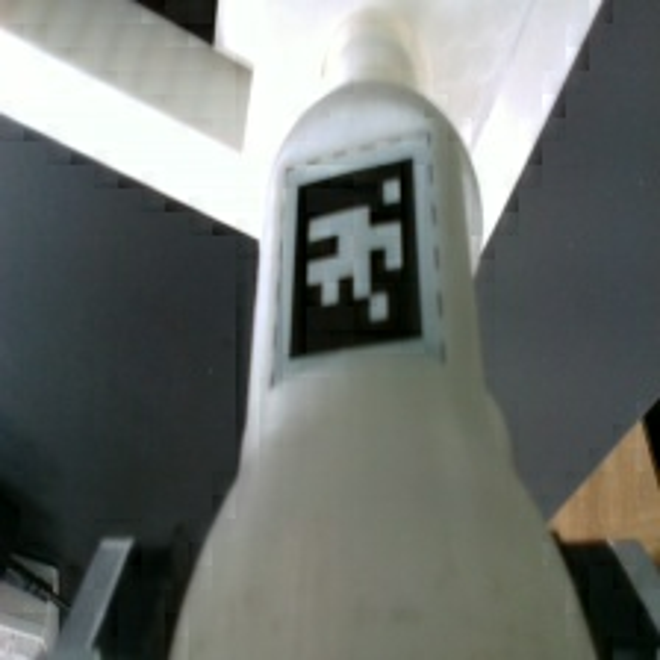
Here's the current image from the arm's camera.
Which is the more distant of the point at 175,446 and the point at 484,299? point at 175,446
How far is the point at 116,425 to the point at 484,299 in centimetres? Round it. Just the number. 22
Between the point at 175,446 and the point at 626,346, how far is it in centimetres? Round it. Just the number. 26
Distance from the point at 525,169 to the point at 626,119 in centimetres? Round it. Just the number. 4
